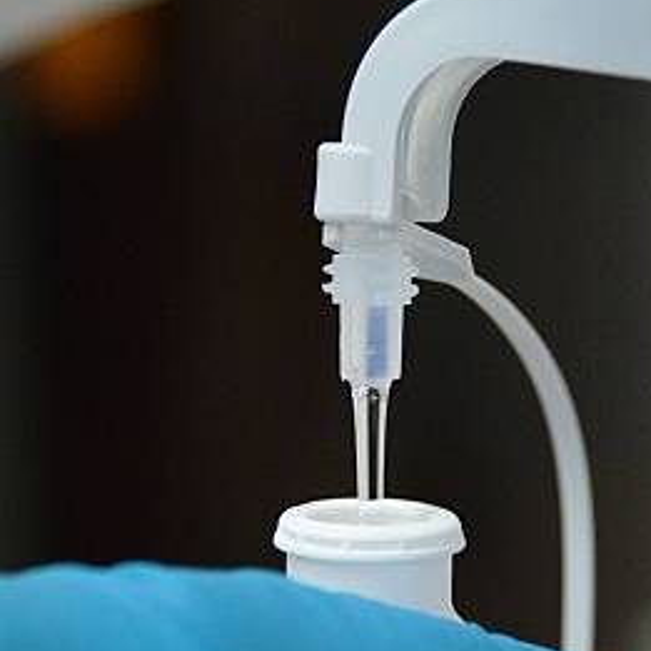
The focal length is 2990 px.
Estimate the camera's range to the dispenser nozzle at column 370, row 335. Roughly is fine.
Looks like 46 cm.

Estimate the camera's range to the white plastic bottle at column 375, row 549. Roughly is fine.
Looks like 44 cm.

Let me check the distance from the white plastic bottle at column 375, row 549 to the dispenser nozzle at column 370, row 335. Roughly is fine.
I'd say 4 cm.

